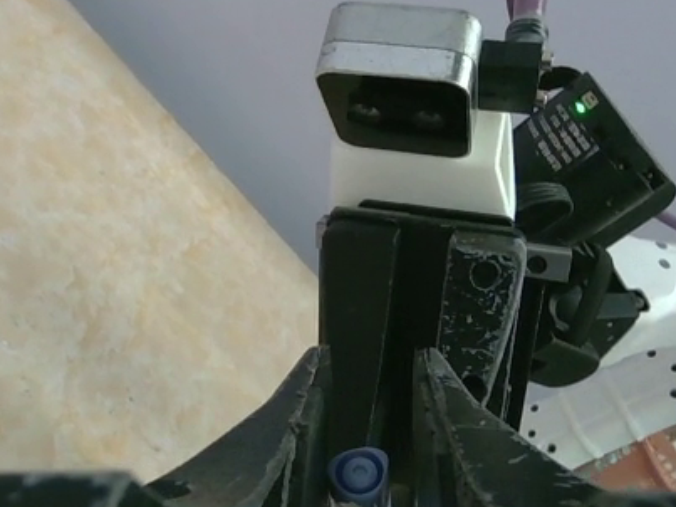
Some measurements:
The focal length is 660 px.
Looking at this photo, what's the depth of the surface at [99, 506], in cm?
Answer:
3.4cm
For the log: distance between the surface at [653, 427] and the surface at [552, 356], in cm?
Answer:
23.2cm
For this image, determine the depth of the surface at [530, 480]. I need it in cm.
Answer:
7.4cm
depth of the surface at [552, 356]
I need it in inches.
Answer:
11.9in
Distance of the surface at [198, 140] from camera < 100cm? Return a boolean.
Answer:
true
